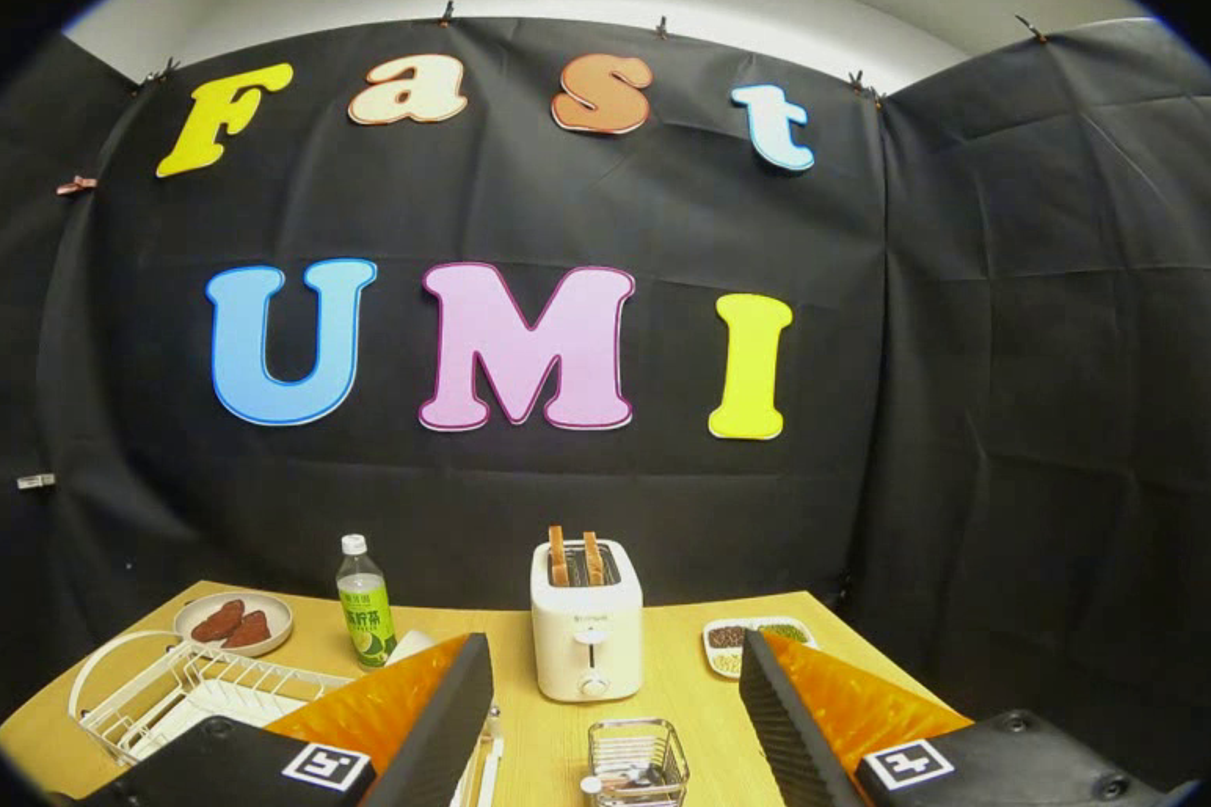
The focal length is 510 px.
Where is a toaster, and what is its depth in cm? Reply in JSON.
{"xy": [585, 619], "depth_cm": 49.2}
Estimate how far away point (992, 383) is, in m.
0.796
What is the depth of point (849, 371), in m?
0.973
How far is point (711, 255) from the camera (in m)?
0.855
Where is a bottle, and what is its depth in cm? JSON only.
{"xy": [366, 600], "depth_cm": 50.5}
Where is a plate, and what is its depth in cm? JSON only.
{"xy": [267, 644], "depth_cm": 49.7}
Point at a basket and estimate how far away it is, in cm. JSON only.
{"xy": [637, 776], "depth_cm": 36.0}
